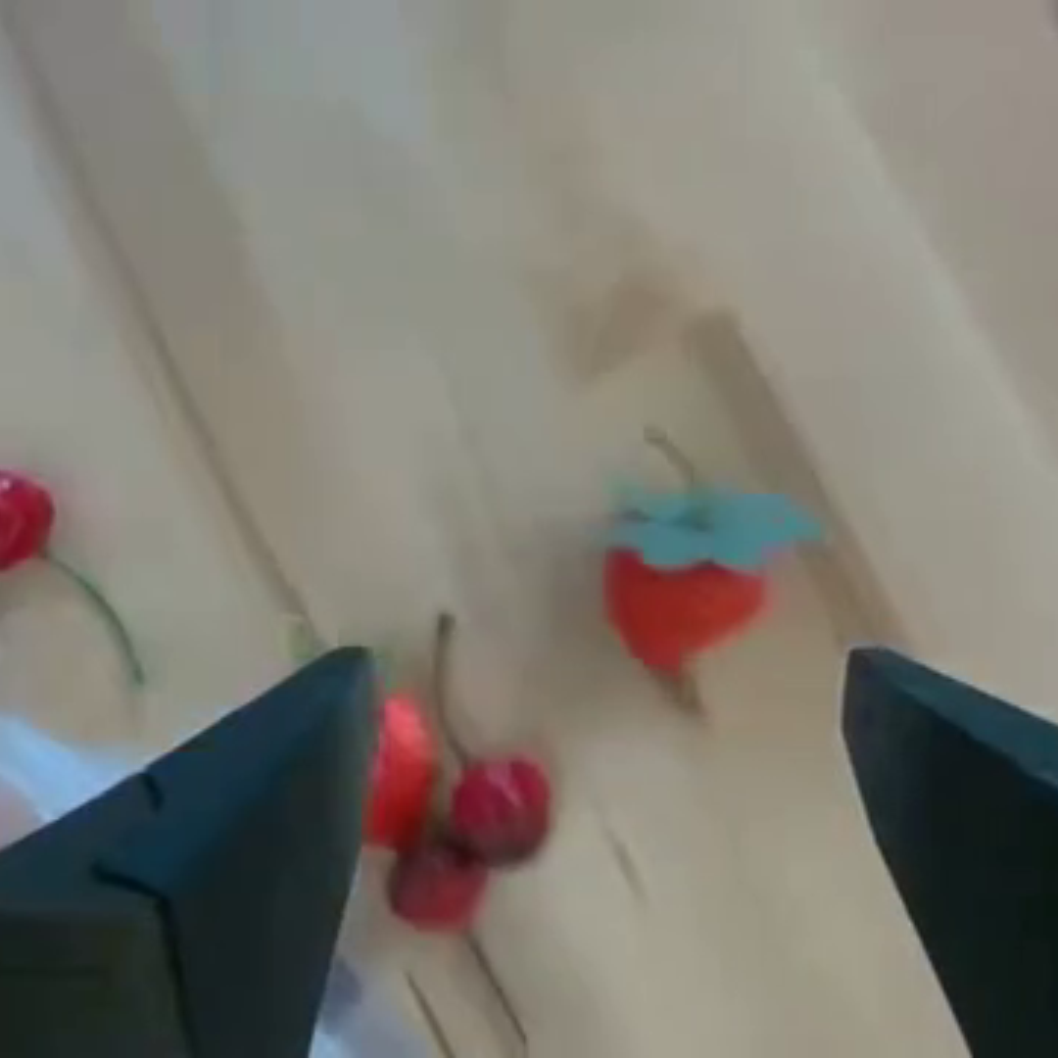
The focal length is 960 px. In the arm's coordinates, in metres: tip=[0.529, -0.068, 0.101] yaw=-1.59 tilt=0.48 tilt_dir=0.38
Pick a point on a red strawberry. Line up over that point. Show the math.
Red strawberry: at (677, 606)
Where the gripper would land: (684, 653)
Gap right in the picture ≈ -0.001 m
Gap up in the picture ≈ 0.010 m
Picture right, in the arm's axes = (cos(yaw), sin(yaw)) = (cos(-1.59), sin(-1.59)) = (-0.019, -1.000)
Picture up, in the arm's axes = (-sin(yaw), cos(yaw)) = (1.000, -0.019)
Move = gap right × picture right + gap up × picture up = -0.001 × (-0.019, -1.000) + 0.010 × (1.000, -0.019) = (0.010, 0.001) m
New position = tip + move = (0.529, -0.068) + (0.010, 0.001) = (0.539, -0.067) m
Distance to move = √(0.010² + 0.001²) = 0.010 m
Lined up to begin with (within 0.02 m)? 0.010 < 0.02, so yes
